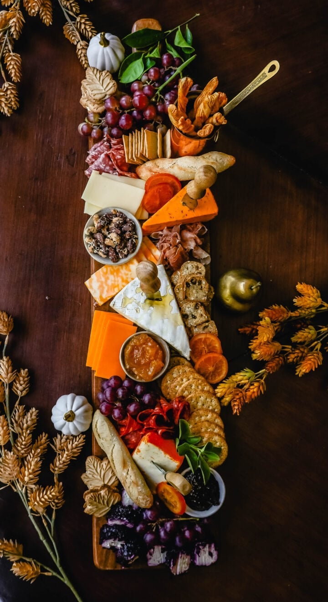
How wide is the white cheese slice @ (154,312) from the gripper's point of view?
65 millimeters

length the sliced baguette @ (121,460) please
139 millimeters

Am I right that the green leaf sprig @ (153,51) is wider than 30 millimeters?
Yes

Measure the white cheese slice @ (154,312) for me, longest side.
118 millimeters

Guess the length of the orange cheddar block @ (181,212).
102 millimeters

